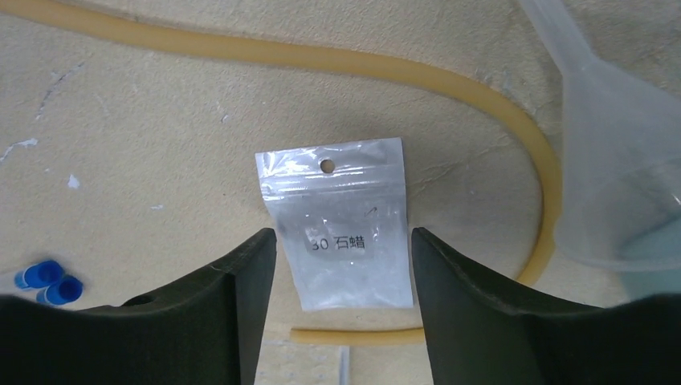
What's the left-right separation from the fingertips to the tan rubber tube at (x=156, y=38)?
left 6.4 centimeters
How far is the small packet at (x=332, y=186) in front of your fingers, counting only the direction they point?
1.4 centimeters
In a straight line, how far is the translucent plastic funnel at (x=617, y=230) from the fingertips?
12.1 centimeters
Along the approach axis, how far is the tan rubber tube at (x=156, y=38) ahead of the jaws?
3.7 centimeters
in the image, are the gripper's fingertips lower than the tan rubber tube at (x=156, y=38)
yes
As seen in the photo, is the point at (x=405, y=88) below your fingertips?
no
